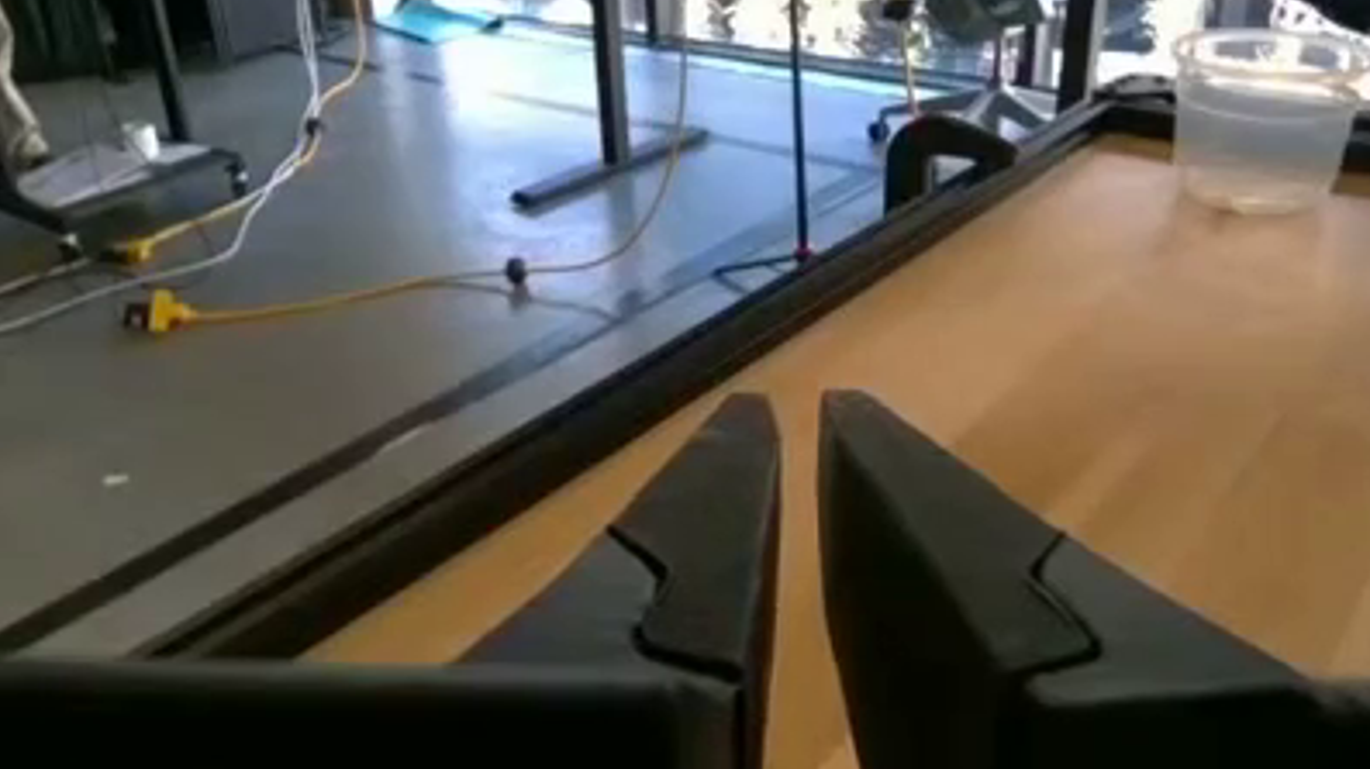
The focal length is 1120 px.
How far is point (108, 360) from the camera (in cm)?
228.9
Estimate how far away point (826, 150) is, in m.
3.194
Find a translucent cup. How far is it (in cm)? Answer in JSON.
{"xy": [1268, 98], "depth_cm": 59.7}
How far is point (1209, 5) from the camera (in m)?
2.851
